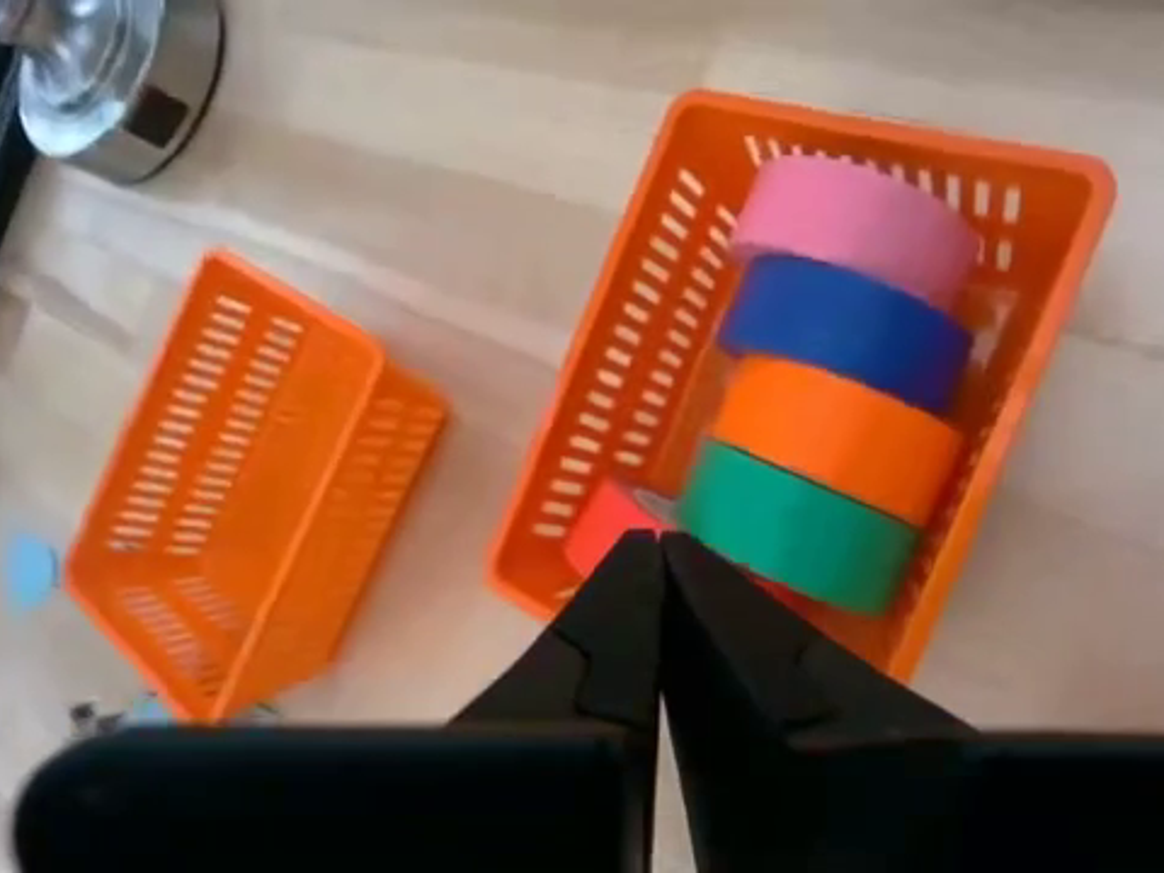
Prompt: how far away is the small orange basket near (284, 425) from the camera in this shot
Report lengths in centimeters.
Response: The camera is 34.7 cm from the small orange basket near (284, 425).

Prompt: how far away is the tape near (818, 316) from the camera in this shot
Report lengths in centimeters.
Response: The camera is 18.8 cm from the tape near (818, 316).

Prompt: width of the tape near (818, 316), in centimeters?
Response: I'd put it at 2.4 cm.

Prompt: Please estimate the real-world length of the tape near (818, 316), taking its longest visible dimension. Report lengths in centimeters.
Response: Looks like 5.8 cm.

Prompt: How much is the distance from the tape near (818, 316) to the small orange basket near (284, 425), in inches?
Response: Approximately 9.8 in.

